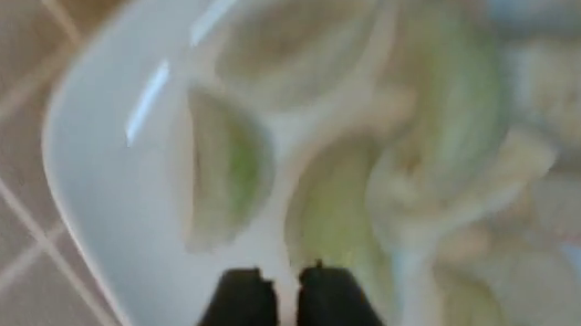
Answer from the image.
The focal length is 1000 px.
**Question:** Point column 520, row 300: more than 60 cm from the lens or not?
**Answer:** no

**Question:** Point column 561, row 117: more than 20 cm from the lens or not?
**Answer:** yes

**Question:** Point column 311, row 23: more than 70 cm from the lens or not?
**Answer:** no

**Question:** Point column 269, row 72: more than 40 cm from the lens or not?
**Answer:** no

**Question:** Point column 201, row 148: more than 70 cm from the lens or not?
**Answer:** no

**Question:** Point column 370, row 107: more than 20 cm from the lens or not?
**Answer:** yes

